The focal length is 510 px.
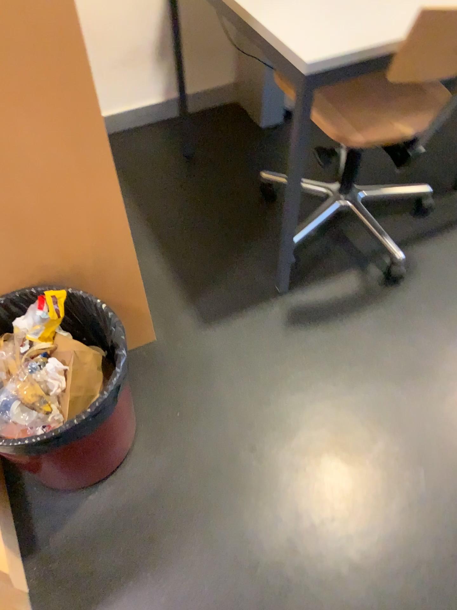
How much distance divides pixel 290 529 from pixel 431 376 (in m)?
0.56

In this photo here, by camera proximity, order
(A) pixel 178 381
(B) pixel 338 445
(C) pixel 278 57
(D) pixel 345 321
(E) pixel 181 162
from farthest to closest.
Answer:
(E) pixel 181 162 → (D) pixel 345 321 → (A) pixel 178 381 → (B) pixel 338 445 → (C) pixel 278 57

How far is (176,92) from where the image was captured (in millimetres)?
2039

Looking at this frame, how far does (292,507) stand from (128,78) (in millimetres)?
1615

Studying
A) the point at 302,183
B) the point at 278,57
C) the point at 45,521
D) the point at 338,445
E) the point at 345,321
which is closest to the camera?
the point at 278,57

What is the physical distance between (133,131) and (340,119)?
1031 mm

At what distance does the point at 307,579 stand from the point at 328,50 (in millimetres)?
1109

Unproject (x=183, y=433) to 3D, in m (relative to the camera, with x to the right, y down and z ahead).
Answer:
(-0.11, 0.35, 1.29)

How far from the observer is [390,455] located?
1.25 meters

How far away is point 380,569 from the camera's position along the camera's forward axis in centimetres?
110

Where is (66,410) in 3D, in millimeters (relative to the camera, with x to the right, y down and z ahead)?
(-323, 223, 1015)

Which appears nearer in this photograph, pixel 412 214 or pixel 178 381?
pixel 178 381

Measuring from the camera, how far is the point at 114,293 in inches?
49.3

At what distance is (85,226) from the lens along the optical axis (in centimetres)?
106

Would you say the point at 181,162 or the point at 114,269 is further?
the point at 181,162

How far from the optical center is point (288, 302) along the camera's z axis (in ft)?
5.06

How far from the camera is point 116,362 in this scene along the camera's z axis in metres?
1.05

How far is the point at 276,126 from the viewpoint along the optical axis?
2.08m

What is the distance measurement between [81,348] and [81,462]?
26 centimetres

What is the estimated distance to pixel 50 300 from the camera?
1.08 m

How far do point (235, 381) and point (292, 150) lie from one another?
24.4 inches

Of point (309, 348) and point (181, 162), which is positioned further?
point (181, 162)

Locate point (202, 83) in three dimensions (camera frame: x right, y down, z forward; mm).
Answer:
(-105, -899, 2111)
